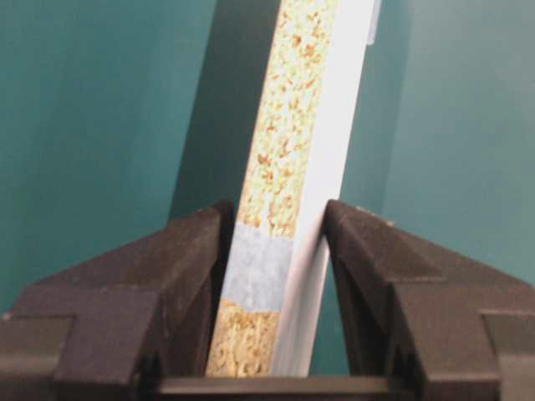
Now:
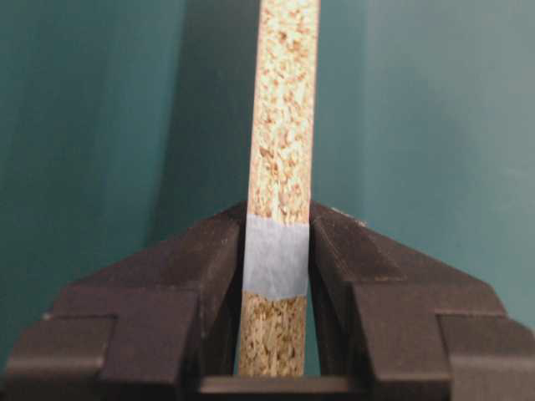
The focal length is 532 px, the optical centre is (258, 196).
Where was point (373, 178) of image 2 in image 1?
[392, 199]
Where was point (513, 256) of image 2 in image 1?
out of view
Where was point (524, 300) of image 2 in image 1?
out of view
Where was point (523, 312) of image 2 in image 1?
out of view
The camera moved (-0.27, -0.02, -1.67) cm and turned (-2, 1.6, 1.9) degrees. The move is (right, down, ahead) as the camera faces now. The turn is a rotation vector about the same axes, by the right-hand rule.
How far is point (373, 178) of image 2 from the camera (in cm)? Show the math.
Same point in image 1: (392, 199)
Lens distortion: small
Corrected for the turn = (392, 199) rotated by (2, -1.6, -1.9) degrees = (376, 176)
Shift in x = 376 - 373 = 3 px, too small to triangulate
Depth ≈ 20.2 cm
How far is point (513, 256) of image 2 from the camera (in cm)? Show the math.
Same point in image 1: out of view, so can't triangulate
Depth ≈ 18.8 cm
